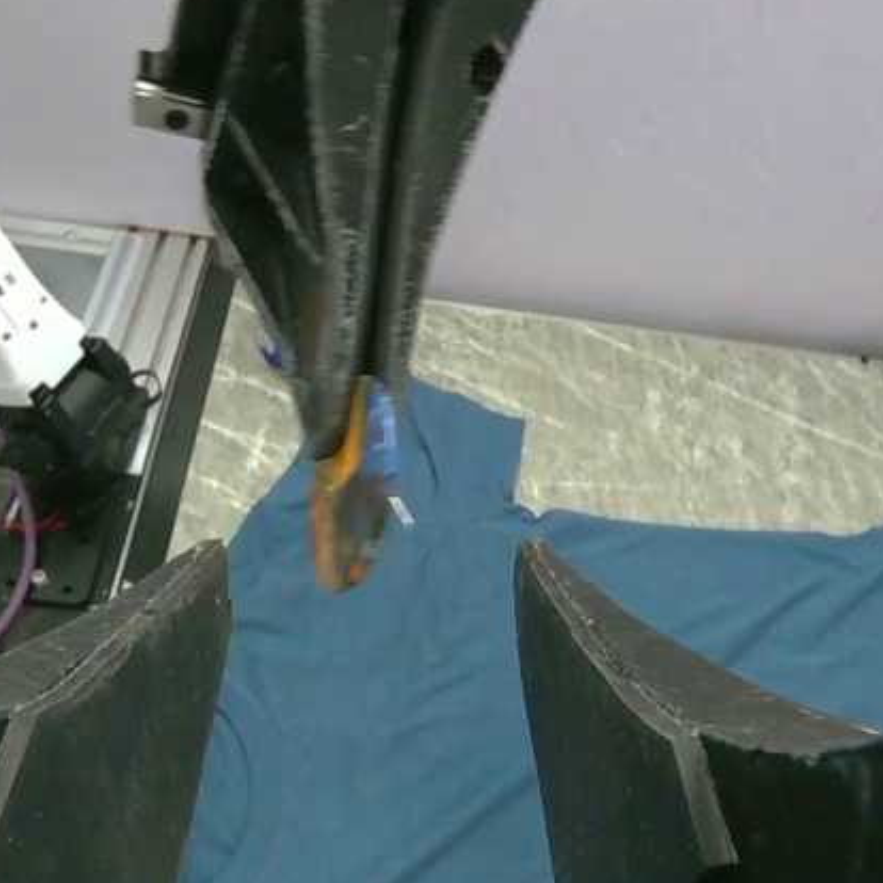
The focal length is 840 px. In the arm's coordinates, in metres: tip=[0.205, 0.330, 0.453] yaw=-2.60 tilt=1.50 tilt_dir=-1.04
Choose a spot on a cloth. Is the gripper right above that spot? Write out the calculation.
Cloth: at (367, 841)
Going straight down, the gripper lands at: (363, 596)
Error right in the picture ≈ 0.041 m
Error up in the picture ≈ 0.041 m (measured parallel to the ground, though from here the point appears below the landing spot)
Picture right, in the arm's axes = (cos(yaw), sin(yaw)) = (cos(-2.60), sin(-2.60)) = (-0.857, -0.516)
Picture up, in the arm's axes = (-sin(yaw), cos(yaw)) = (0.516, -0.857)
Move = error right × picture right + error up × picture up = 0.041 × (-0.857, -0.516) + 0.041 × (0.516, -0.857) = (-0.014, -0.056) m
Goal = tip + move = (0.205, 0.330) + (-0.014, -0.056) = (0.191, 0.274) m
Distance to move = √((-0.014)² + (-0.056)²) = 0.058 m
Lined up (within 0.02 m)? 0.058 ≥ 0.02, so no
